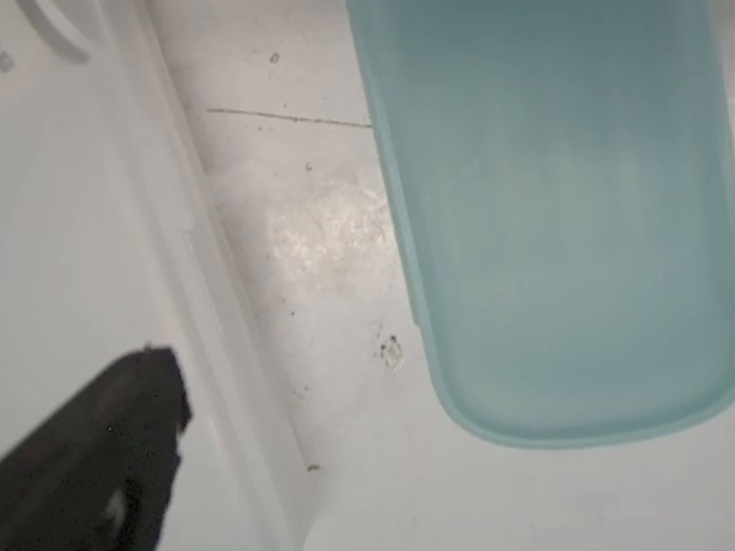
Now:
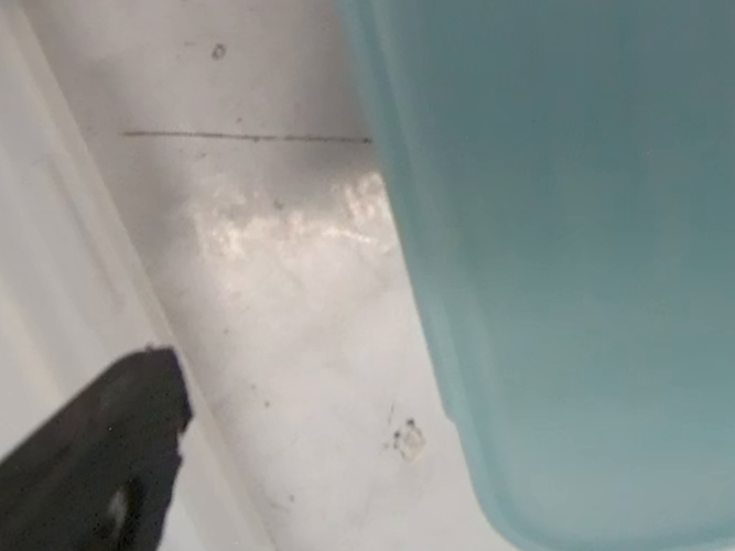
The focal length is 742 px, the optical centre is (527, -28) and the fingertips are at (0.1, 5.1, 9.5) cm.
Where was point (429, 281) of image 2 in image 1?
[408, 231]
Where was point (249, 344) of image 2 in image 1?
[283, 267]
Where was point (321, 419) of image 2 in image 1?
[330, 329]
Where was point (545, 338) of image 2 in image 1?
[484, 277]
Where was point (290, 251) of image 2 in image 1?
[314, 201]
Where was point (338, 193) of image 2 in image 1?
[349, 162]
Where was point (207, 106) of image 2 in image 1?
[265, 94]
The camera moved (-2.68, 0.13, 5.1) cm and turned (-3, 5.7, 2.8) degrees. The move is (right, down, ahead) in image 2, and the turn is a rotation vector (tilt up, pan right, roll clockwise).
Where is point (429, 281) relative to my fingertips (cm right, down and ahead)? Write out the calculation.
In image 1: (408, 231)
Lens distortion: small
With the camera's turn undone = (408, 231) rotated by (3, -5.7, -2.8) degrees = (346, 200)
Disparity in x = 346 - 429 = -83 px
Pixels from centre = 346 - 527 = -181 px
Depth = (focal length * move right - pixels from centre * move ahead) / disparity = (742 * (-2.68) - (-181) * 5.1) / (-83) = (-1988.56 - (-923.1)) / (-83) = -1065.46 / (-83) = 12.8 cm
Right of the camera: about -1.7 cm
Down from the camera: about 5.0 cm
Offset = (right, down, depth) - fingertips = (-1.7, 5.0, 12.8) - (0.1, 5.1, 9.5) = (-1.8, -0.1, 3.3) cm
Is that point where the fingertips would close? no
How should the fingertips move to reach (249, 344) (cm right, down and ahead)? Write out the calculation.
In image 1: (283, 267)
Lens distortion: small
With the camera's turn undone = (283, 267) rotated by (3, -5.7, -2.8) degrees = (218, 246)
Disparity in y = 246 - 344 = -98 px
Pixels from centre = 246 - (-28) = 274 px
Depth = (focal length * move down - pixels from centre * move ahead) / disparity = (742 * 0.13 - 274 * 5.1) / (-98) = (96.46 - 1397.4) / (-98) = -1300.94 / (-98) = 13.3 cm
Right of the camera: about -5.0 cm
Down from the camera: about 6.2 cm
Offset = (right, down, depth) - fingertips = (-5.0, 6.2, 13.3) - (0.1, 5.1, 9.5) = (-5.1, 1.1, 3.8) cm
Is that point where the fingertips would close? no
